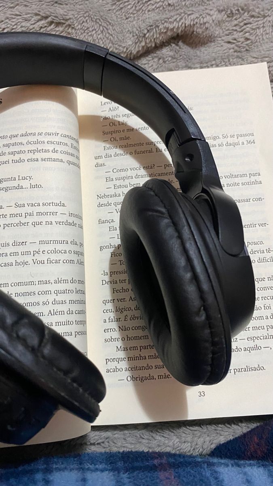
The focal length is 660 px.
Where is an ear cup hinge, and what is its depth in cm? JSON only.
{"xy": [193, 165], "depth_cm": 32.8}
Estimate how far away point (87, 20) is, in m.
0.420
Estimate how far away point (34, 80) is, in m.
0.381
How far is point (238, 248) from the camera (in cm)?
28.9
